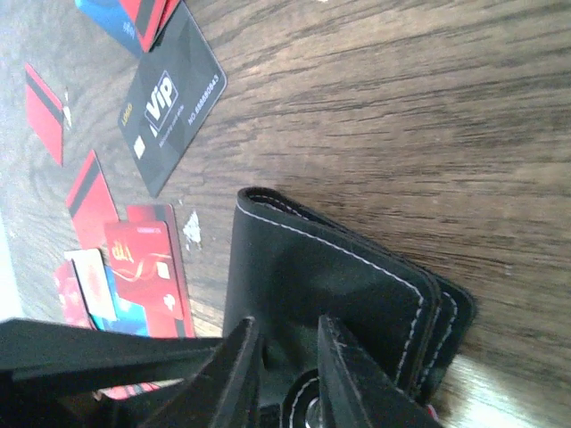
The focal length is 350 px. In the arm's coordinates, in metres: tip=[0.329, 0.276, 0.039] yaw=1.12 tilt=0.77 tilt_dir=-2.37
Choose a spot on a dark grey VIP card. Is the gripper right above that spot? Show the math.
Dark grey VIP card: at (179, 82)
Going straight down, the gripper lands at: (303, 331)
Error right in the picture ~ -0.084 m
Error up in the picture ~ 0.079 m
Picture right, in the arm's axes = (cos(yaw), sin(yaw)) = (cos(1.12), sin(1.12)) = (0.436, 0.900)
Picture up, in the arm's axes = (-sin(yaw), cos(yaw)) = (-0.900, 0.436)
Move = error right * picture right + error up * picture up = -0.084 * (0.436, 0.900) + 0.079 * (-0.900, 0.436) = (-0.108, -0.041) m
Target = tip + move = (0.329, 0.276) + (-0.108, -0.041) = (0.221, 0.235) m
Length of the move = sqrt((-0.108)**2 + (-0.041)**2) = 0.116 m
Lined up (within 0.02 m)? 0.116 >= 0.02, so no
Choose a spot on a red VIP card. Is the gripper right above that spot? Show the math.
Red VIP card: at (90, 204)
Going straight down, the gripper lands at: (303, 331)
Error right in the picture ~ -0.213 m
Error up in the picture ~ 0.010 m
Picture right, in the arm's axes = (cos(yaw), sin(yaw)) = (cos(1.12), sin(1.12)) = (0.436, 0.900)
Picture up, in the arm's axes = (-sin(yaw), cos(yaw)) = (-0.900, 0.436)
Move = error right * picture right + error up * picture up = -0.213 * (0.436, 0.900) + 0.010 * (-0.900, 0.436) = (-0.102, -0.187) m
Target = tip + move = (0.329, 0.276) + (-0.102, -0.187) = (0.227, 0.089) m
Length of the move = sqrt((-0.102)**2 + (-0.187)**2) = 0.213 m
Lined up (within 0.02 m)? 0.213 >= 0.02, so no
